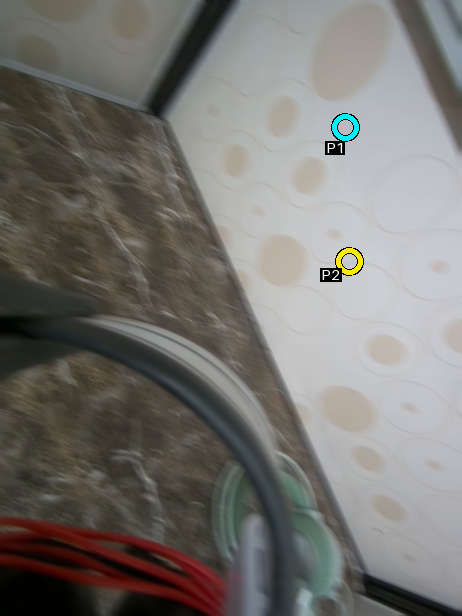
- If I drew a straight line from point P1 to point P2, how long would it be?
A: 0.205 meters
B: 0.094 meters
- A
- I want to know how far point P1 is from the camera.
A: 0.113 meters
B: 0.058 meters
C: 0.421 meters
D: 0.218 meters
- C
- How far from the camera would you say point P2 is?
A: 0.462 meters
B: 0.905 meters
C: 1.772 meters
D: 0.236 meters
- A
